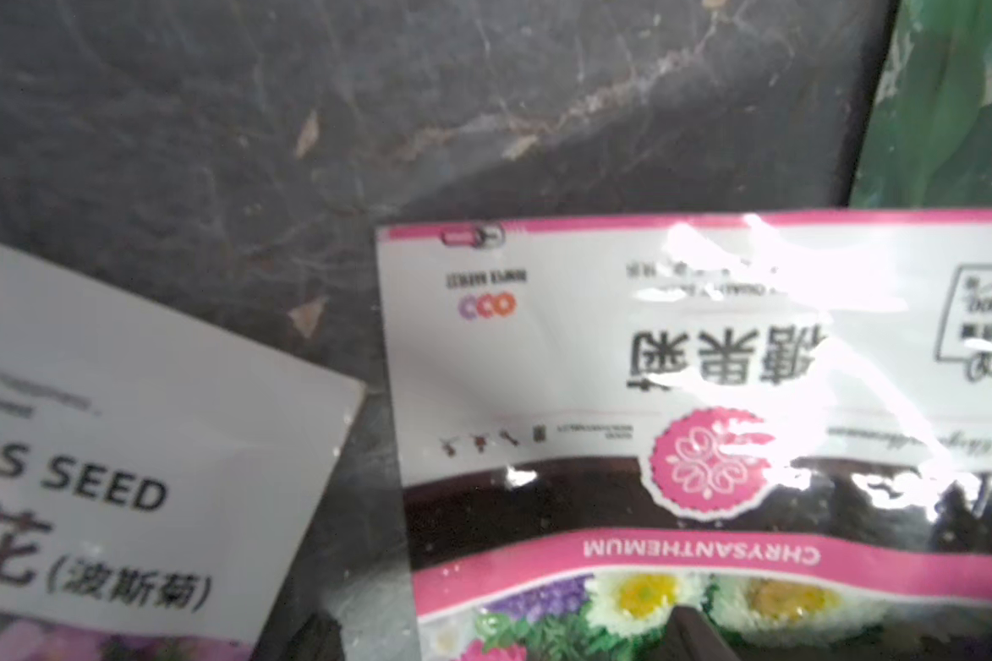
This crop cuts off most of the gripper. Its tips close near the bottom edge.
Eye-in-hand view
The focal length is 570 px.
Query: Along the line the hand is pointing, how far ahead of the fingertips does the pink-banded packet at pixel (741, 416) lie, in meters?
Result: 0.016 meters.
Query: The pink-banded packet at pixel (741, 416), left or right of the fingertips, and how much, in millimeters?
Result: Should be 40 millimeters right.
